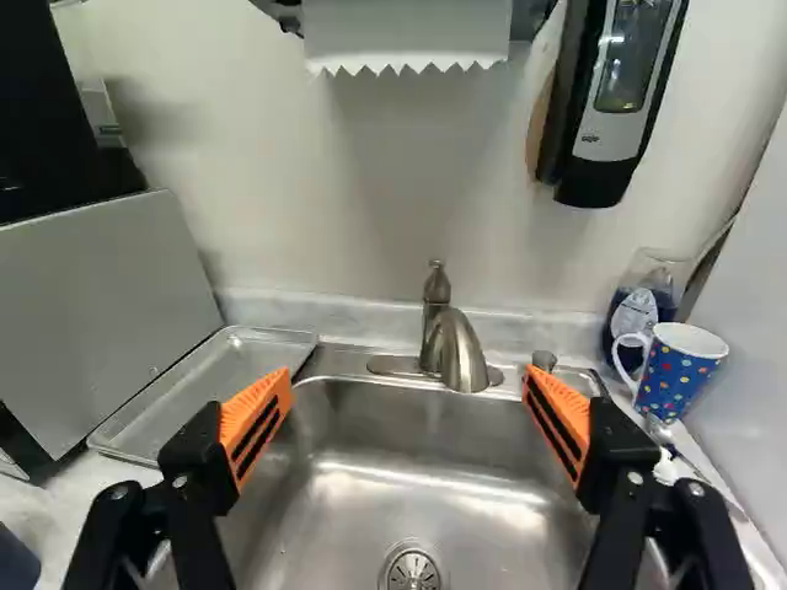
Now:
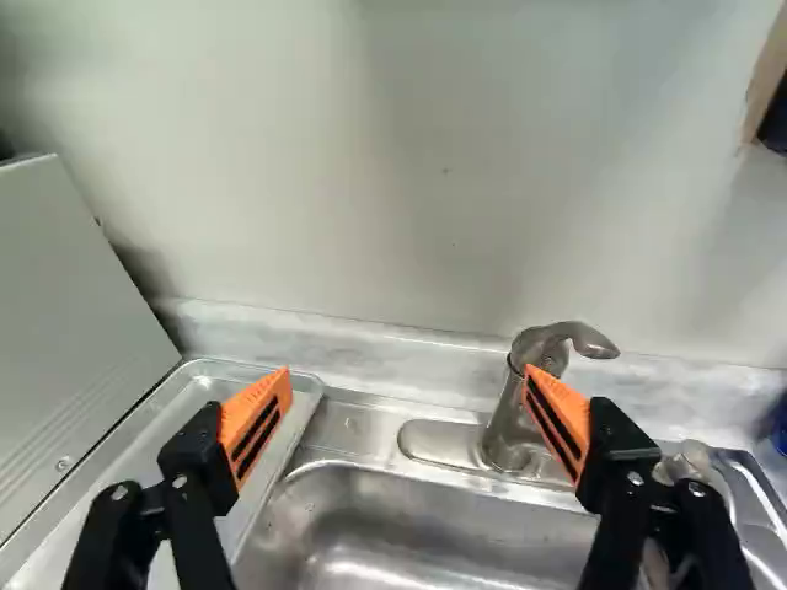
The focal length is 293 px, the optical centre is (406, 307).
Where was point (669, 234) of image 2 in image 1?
[508, 230]
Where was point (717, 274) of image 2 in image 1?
[541, 252]
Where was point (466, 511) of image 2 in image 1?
[410, 405]
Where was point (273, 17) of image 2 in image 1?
[301, 129]
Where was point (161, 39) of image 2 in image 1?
[241, 135]
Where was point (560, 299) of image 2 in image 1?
[462, 272]
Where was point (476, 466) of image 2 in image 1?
[417, 375]
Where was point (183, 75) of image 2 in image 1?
[251, 152]
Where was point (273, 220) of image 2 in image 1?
[293, 230]
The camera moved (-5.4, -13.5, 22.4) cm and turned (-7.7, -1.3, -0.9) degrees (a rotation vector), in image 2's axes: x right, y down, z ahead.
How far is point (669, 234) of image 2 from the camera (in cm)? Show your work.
In image 1: (508, 230)
Lens distortion: small
Corrected for the turn = (508, 230) rotated by (7.7, 1.3, 0.9) degrees = (522, 187)
Parallax in x = 522 - 669 = -147 px
Pixels from centre = 522 - 406 = 116 px
Depth = (focal length * move right - pixels from centre * move ahead) / parallax = (293 * (-5.4) - 116 * 22.4) / (-147) = (-1582.2 - 2598.4) / (-147) = -4180.6 / (-147) = 28.4 cm
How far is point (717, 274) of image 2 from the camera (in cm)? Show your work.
In image 1: (541, 252)
Lens distortion: too large to triangulate
Depth by eye: about 29.0 cm
